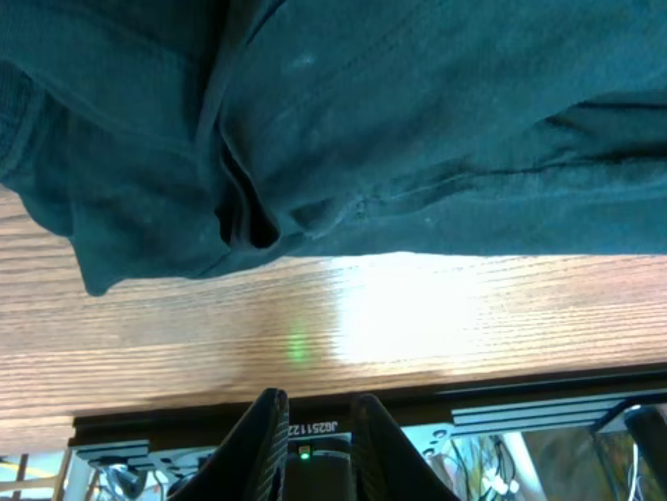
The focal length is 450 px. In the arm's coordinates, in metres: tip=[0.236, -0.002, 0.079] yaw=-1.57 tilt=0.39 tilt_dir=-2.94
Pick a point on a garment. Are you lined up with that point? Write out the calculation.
Garment: pixel (217, 137)
Going straight down, the gripper lands at: (301, 185)
Gap right in the image ≈ -0.024 m
Gap up in the image ≈ 0.015 m
Image right, in the arm's axes = (cos(yaw), sin(yaw)) = (cos(-1.57), sin(-1.57)) = (0.001, -1.000)
Image up, in the arm's axes = (-sin(yaw), cos(yaw)) = (1.000, 0.001)
Move = gap right × image right + gap up × image up = -0.024 × (0.001, -1.000) + 0.015 × (1.000, 0.001) = (0.015, 0.024) m
Goal = tip + move = (0.236, -0.002) + (0.015, 0.024) = (0.251, 0.022) m
Distance to move = √(0.015² + 0.024²) = 0.028 m
Lined up (within 0.02 m)? 0.028 ≥ 0.02, so no
